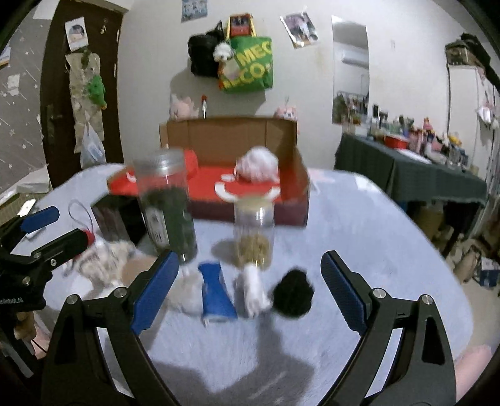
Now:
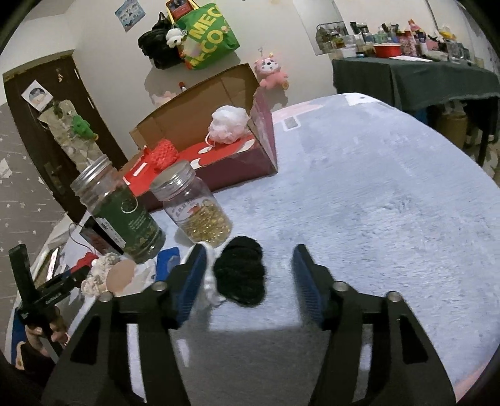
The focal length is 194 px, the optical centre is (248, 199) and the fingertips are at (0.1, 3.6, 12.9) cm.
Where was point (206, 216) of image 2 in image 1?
[259, 245]
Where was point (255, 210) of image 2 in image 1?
[291, 251]
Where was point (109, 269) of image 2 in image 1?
[126, 260]
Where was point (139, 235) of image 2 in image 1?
[185, 239]
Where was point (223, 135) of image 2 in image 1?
[254, 174]
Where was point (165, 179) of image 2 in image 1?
[248, 205]
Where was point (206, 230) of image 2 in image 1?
[257, 256]
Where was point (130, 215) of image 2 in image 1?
[186, 219]
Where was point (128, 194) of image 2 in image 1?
[186, 196]
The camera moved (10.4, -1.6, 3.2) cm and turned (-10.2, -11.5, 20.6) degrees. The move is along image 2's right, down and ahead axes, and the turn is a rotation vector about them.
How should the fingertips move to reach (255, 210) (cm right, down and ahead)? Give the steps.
Match in image 1: (291, 251)
Lens distortion: small
Corrected for the turn = (291, 251) rotated by (10.2, 11.5, -20.6) degrees = (343, 192)
Disparity in x = 343 - 255 = 88 px
Pixels from centre = 343 - 248 = 95 px
Depth = (focal length × move right - pixels from centre × move ahead) / disparity = (194 × 10.4 - 95 × 3.2) / 88 = (2017.6 - 304) / 88 = 1713.6 / 88 = 19.5 cm
Right of the camera = (x - centre x) × depth / focal length = (255 - 248) × 19.5 / 194 = 0.7 cm
Down from the camera = (y - centre y) × depth / focal length = (210 - 199) × 19.5 / 194 = 1.1 cm
From the fingertips = (right, down, depth) - fingertips = (0.7, 1.1, 19.5) - (0.1, 3.6, 12.9) = (0.6, -2.5, 6.6) cm
Would closing now pinch that exact spot? no
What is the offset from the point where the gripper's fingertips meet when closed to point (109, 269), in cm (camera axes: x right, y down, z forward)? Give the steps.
Match in image 1: (126, 260)
Lens distortion: too large to triangulate
Depth by eye ≈ 19.4 cm
Right of the camera ≈ -18.4 cm
Down from the camera ≈ 9.2 cm
From the fingertips = (right, down, depth) - fingertips = (-18.4, 9.2, 19.4) - (0.1, 3.6, 12.9) = (-18.5, 5.6, 6.5) cm
Would closing now pinch that exact spot? no
